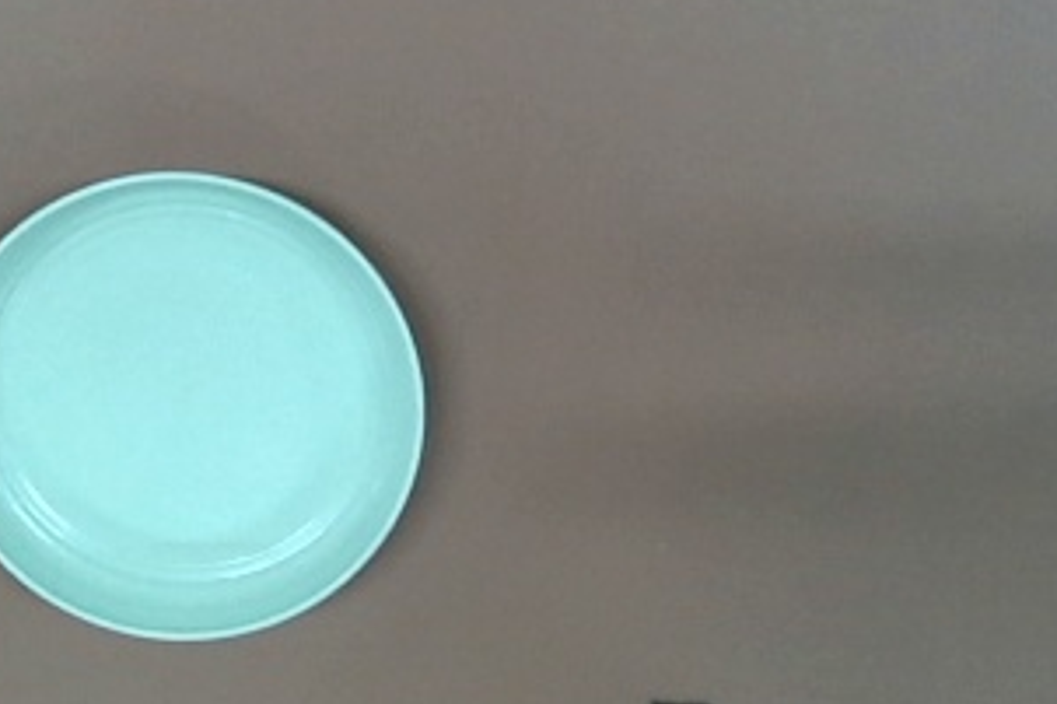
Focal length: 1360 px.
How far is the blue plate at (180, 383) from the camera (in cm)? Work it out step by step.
True size: about 19.9 cm
Edge pixels: (178, 173), (178, 639)
Size in the image = 639 - 173 = 466 px
Distance = focal length * true size / size in the image = 1360 * 19.9 / 466 = 58.1 cm
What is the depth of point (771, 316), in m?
0.560
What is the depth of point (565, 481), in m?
0.576
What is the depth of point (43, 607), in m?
0.595
